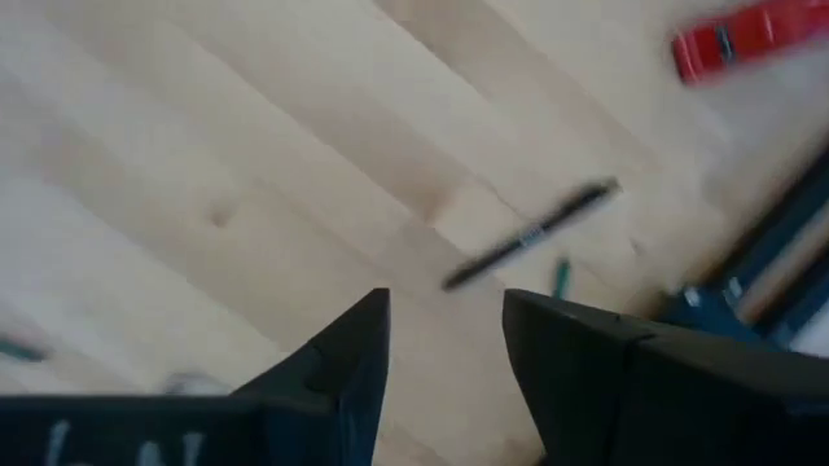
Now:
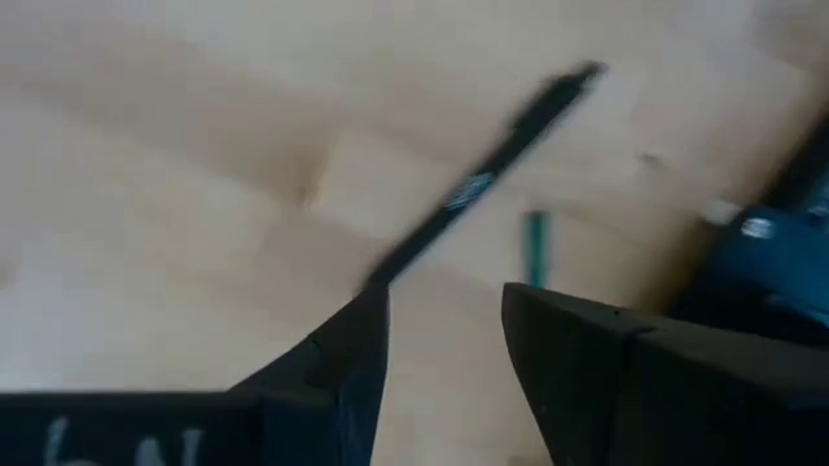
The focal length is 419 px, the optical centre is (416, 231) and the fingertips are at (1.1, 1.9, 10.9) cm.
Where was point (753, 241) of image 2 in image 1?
[690, 306]
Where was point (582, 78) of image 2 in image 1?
[604, 190]
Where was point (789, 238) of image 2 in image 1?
[711, 313]
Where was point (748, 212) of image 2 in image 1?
[689, 288]
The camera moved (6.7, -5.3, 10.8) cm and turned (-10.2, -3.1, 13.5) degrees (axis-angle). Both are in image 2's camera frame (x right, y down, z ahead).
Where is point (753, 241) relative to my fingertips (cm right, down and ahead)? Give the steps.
Same point in image 1: (690, 306)
Lens distortion: small
With the camera's turn undone = (690, 306) rotated by (10.2, 3.1, -13.5) degrees = (724, 162)
Shift in y = 162 - 241 = -79 px
Pixels from centre = 162 - 231 = -69 px
Depth = (focal length · move down - pixels from centre · move ahead) / shift = (419 · (-5.3) - (-69) · 10.8) / (-79) = (-2220.7 - (-745.2)) / (-79) = -1475.5 / (-79) = 18.7 cm
Right of the camera ≈ 15.3 cm
Down from the camera ≈ 0.4 cm
Offset = (right, down, depth) - fingertips = (15.3, 0.4, 18.7) - (1.1, 1.9, 10.9) = (14.2, -1.5, 7.8) cm
Between the fingers? no
